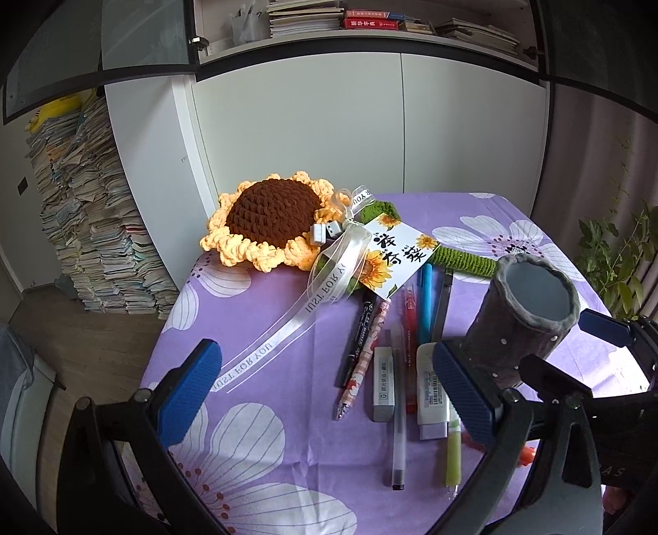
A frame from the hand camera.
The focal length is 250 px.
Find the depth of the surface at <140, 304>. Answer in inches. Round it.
37 inches
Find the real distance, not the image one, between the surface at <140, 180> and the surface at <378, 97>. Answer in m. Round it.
0.66 metres
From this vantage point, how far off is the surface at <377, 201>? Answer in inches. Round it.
14 inches
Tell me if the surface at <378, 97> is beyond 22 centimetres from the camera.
yes
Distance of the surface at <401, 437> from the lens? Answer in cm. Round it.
15 centimetres
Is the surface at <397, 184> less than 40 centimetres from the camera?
no
